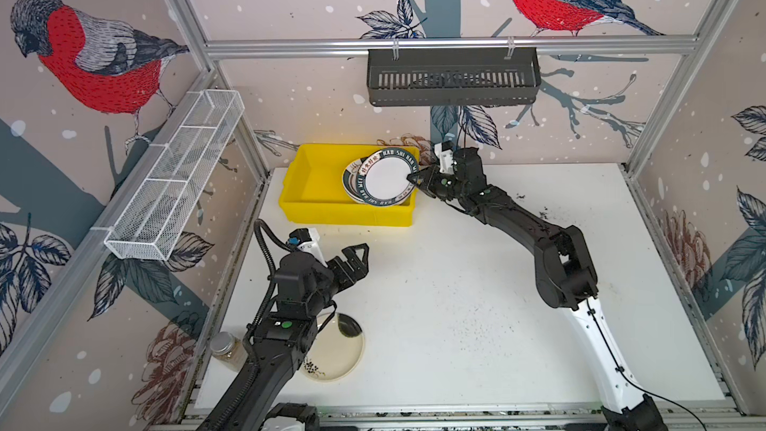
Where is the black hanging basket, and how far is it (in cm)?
(396, 76), 97.2 cm
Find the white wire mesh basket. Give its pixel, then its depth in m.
(150, 224), 0.717 m
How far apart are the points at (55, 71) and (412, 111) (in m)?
0.766
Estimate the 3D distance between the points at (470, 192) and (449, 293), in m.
0.263
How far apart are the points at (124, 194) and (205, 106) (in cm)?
32.9
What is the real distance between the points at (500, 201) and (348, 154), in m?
0.572
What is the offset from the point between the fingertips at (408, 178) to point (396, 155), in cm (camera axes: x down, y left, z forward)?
-6.8, 3.9, 5.6
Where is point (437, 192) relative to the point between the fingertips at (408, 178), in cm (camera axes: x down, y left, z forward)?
4.0, -7.4, -6.8
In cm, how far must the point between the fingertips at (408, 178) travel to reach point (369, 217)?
15.8
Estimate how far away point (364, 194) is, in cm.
105.4
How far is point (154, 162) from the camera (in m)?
0.755
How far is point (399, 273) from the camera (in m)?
1.007
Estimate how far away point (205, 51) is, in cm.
95.0
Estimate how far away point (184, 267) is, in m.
0.905
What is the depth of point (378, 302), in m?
0.963
